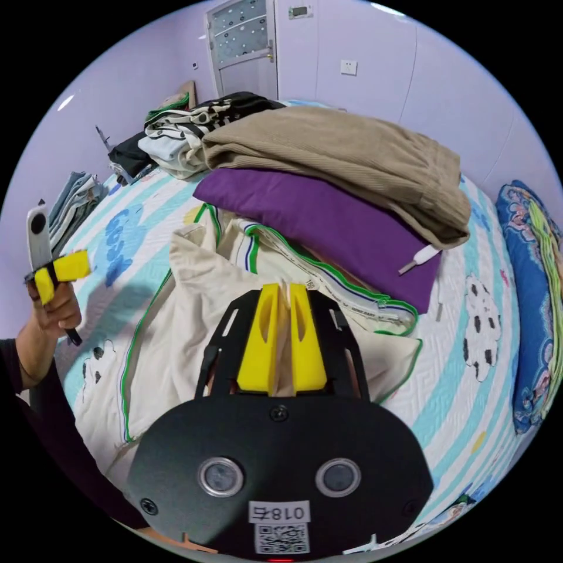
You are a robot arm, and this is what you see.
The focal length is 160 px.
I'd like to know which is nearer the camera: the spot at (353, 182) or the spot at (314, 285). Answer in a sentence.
Comparing the spot at (353, 182) and the spot at (314, 285), the smaller distance from the camera belongs to the spot at (353, 182).

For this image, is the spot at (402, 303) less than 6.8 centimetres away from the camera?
No

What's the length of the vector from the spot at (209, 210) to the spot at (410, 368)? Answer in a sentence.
The spot at (209, 210) and the spot at (410, 368) sit about 29.9 centimetres from each other.

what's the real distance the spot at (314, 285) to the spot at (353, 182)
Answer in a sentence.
distance from the spot at (314, 285) to the spot at (353, 182) is roughly 12.0 centimetres

